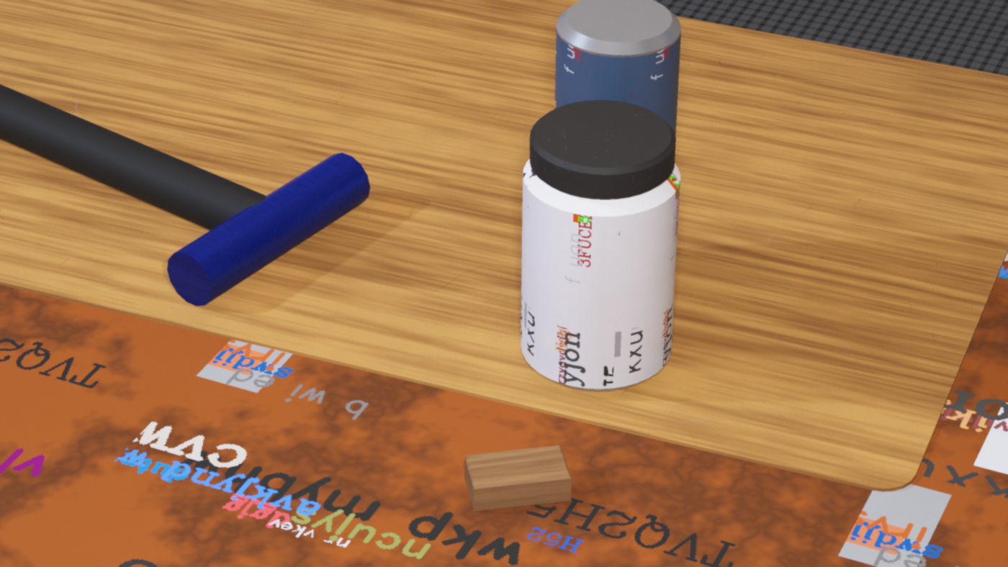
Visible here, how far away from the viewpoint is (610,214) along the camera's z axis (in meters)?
0.988

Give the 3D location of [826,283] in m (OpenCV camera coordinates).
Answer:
(0.147, 0.000, 1.114)

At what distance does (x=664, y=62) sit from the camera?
3.385ft

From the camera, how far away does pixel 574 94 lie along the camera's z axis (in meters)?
1.040

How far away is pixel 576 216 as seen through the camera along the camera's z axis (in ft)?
3.248

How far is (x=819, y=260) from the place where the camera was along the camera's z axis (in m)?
1.130

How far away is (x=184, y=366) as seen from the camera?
105.9 cm

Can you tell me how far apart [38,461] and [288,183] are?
20.2 centimetres

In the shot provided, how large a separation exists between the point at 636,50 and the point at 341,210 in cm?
19.0

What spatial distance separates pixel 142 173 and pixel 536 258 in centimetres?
23.1

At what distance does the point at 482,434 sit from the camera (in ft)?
3.345

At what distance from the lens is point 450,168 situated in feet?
3.931

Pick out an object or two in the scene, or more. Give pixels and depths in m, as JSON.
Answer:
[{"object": "block", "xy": [518, 478], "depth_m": 0.974}, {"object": "hammer", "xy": [192, 194], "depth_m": 1.136}]

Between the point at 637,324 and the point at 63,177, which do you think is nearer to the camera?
the point at 637,324

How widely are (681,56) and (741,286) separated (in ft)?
0.727

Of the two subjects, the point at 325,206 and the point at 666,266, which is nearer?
the point at 666,266

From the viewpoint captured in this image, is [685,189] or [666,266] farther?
[685,189]

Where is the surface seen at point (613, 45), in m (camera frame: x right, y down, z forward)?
(0.045, -0.099, 1.022)
